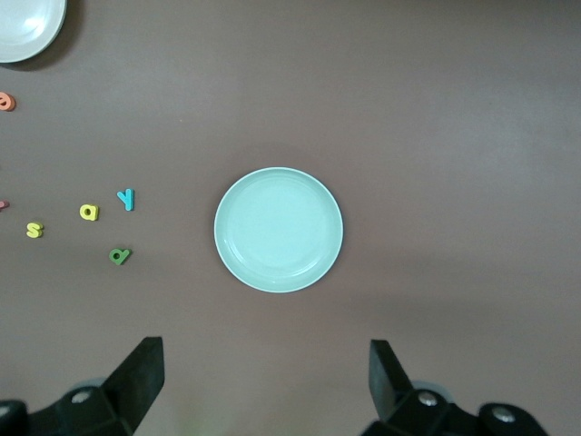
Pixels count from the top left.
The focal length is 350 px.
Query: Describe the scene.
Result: A pale turquoise plate lies on a plain grayish-brown surface, with several small colorful letter-shaped pieces to its left. Part of a white dish shows in the top left corner. Two black gripper fingers reach in from the bottom edge.
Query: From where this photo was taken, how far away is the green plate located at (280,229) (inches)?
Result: About 22.1 in
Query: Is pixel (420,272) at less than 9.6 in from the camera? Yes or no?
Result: No
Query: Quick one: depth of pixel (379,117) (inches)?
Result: About 21.0 in
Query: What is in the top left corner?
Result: Part of a white dish
